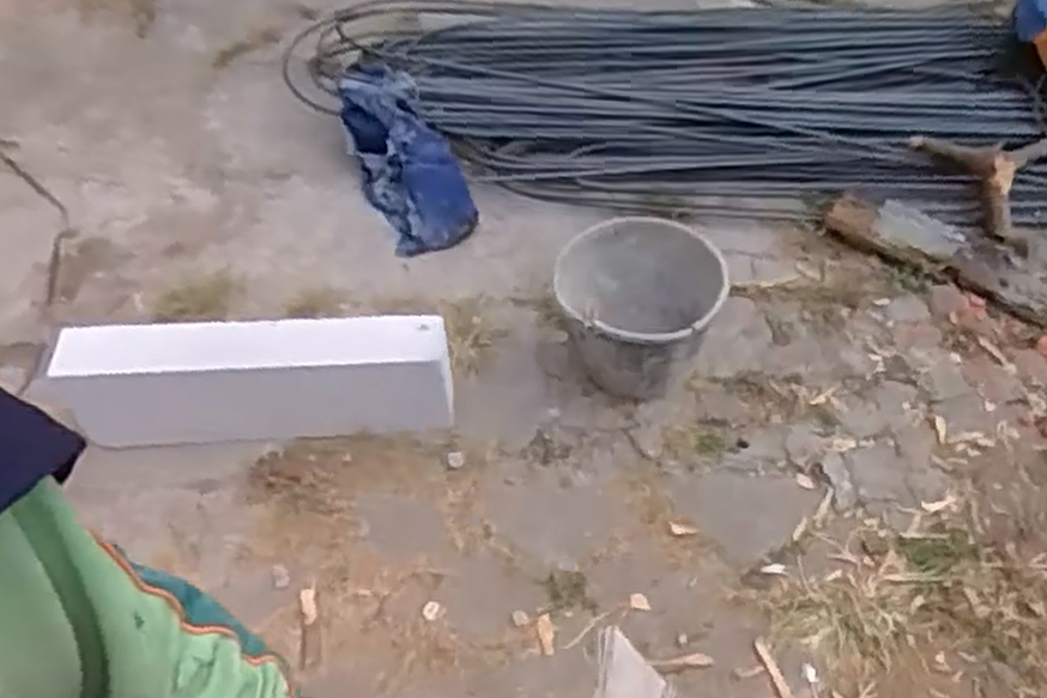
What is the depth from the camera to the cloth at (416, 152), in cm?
185.1
